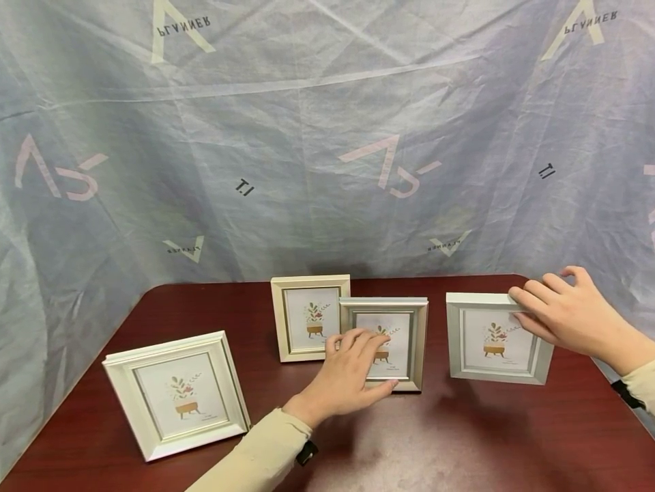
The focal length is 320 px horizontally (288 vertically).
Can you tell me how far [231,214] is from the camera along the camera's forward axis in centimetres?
70.8

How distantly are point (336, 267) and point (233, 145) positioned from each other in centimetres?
39.6

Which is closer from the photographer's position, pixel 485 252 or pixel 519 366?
pixel 519 366

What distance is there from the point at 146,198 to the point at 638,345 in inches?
33.37

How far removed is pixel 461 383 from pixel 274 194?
541 mm

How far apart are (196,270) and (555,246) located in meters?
0.901

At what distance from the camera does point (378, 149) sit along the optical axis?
0.572 meters

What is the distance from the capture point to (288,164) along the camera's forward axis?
609 mm

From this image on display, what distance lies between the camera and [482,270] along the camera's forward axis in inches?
33.56

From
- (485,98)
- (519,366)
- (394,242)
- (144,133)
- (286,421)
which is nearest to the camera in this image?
(286,421)

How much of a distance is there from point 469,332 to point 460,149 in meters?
0.377

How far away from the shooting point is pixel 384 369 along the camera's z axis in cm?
57.9

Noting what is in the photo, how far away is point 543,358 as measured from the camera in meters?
0.422

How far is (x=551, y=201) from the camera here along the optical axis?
67.5cm

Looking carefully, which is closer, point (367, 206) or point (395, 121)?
point (395, 121)

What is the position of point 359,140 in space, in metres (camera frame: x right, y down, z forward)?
(0.056, -0.207, 0.567)

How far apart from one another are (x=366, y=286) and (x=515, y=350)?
1.489ft

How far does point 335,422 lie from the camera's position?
559mm

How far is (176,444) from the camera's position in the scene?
0.531 meters

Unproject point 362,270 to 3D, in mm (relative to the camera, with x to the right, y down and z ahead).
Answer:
(92, 70, 838)

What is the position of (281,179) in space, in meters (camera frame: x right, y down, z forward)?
(-0.085, -0.141, 0.637)

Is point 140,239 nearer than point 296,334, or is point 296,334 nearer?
point 296,334

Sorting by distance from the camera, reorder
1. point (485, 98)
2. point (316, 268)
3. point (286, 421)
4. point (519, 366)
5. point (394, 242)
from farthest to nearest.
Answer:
1. point (316, 268)
2. point (394, 242)
3. point (485, 98)
4. point (519, 366)
5. point (286, 421)
